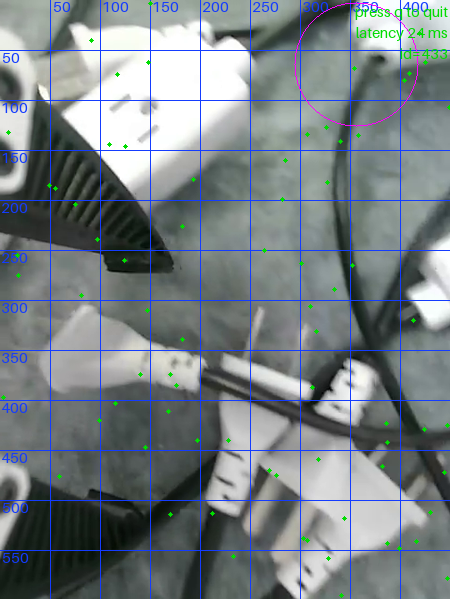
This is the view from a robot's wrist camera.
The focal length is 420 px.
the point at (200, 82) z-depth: 4.4 inches
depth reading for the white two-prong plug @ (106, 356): 4.2 inches
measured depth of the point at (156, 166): 4.3 inches
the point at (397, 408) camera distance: 4.4 inches
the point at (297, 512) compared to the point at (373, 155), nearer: the point at (297, 512)
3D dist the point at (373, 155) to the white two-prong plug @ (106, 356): 3.8 inches
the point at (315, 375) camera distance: 4.7 inches
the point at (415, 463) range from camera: 4.5 inches
